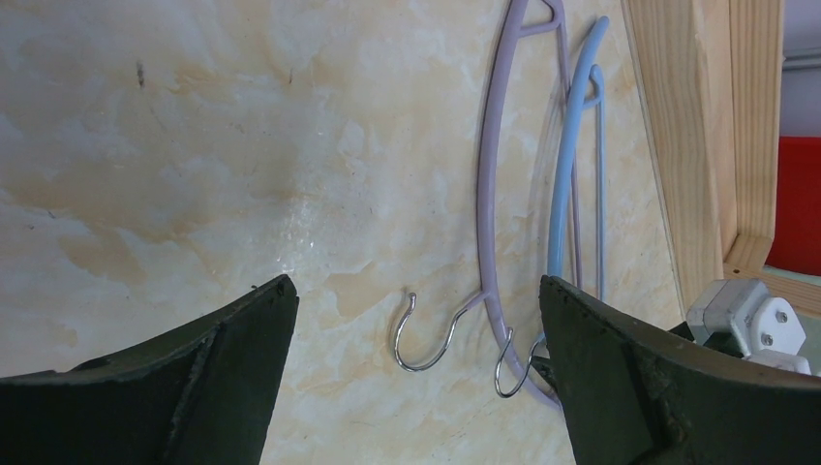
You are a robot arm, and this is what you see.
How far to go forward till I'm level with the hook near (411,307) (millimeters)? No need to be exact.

47 mm.

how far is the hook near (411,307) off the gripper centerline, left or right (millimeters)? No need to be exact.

Left by 3 mm.

